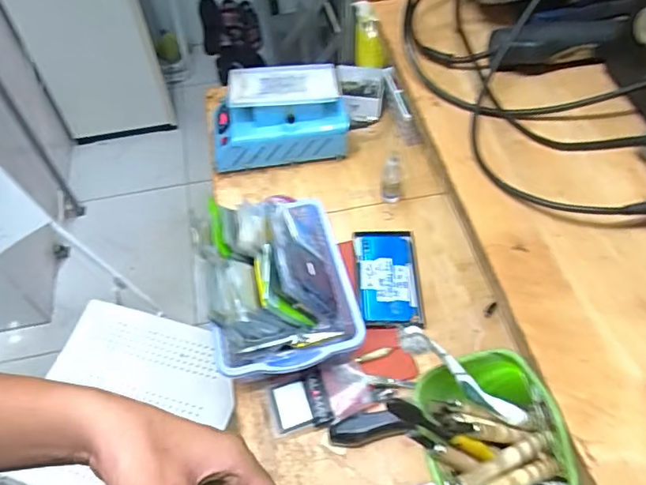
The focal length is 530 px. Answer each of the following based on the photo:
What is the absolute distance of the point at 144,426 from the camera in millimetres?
334

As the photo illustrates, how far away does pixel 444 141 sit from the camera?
44.6 centimetres

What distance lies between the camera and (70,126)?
1981 mm

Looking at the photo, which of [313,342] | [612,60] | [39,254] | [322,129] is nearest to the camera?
[612,60]

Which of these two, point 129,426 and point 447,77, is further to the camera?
point 447,77

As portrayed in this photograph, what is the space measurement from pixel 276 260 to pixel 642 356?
0.48 m

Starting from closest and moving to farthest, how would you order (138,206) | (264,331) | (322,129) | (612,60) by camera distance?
1. (612,60)
2. (264,331)
3. (322,129)
4. (138,206)

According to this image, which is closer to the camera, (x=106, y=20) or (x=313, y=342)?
(x=313, y=342)

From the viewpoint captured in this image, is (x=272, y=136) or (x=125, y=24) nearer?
(x=272, y=136)

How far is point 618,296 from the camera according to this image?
0.35m

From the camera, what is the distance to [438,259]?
85.7 centimetres

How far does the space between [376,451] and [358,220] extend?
389 millimetres

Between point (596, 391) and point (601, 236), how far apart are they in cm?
11.9

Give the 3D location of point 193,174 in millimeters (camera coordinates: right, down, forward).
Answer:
(-479, -250, 1947)

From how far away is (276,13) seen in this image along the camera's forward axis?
7.208 feet

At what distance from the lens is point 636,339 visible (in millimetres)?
337

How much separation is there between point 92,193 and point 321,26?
1031 mm

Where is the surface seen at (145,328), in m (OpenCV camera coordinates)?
(-0.381, 0.186, 1.128)

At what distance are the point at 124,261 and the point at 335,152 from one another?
44.05 inches

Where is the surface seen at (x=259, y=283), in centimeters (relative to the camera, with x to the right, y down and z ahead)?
(-8.8, 5.7, 72.7)

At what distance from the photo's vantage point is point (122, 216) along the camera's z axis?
1885 mm

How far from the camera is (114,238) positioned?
1.85m

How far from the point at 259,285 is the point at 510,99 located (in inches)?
16.12
